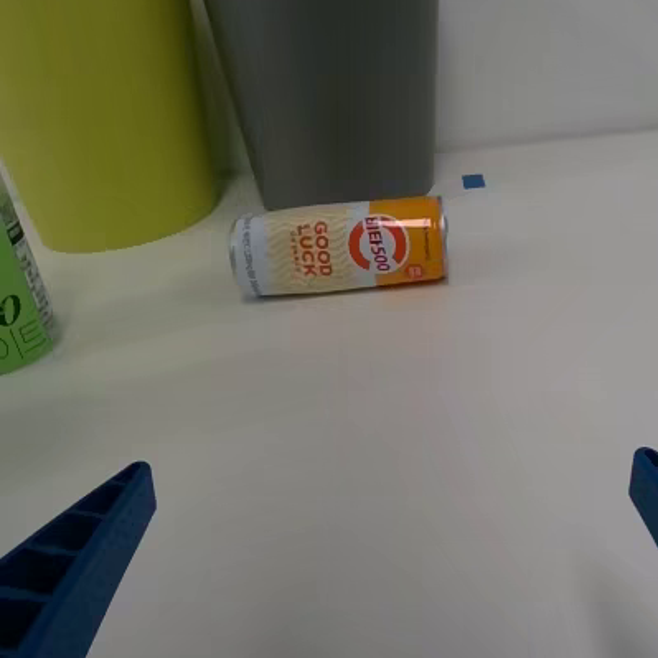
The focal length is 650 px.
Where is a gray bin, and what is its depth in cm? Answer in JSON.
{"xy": [324, 47], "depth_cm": 45.8}
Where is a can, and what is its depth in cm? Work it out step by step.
Position in the image: (338, 249)
Edge pixels: (231, 259), (446, 238)
Size in the image = √((446 − 231)² + (259 − 238)²) = 216 px
Actual size ≈ 13.2 cm
Depth = focal length × actual size / size in the image = 650 × 13.2 / 216 = 39.7 cm
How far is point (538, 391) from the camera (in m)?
0.304
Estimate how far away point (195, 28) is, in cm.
59.3
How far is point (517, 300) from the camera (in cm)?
38.3
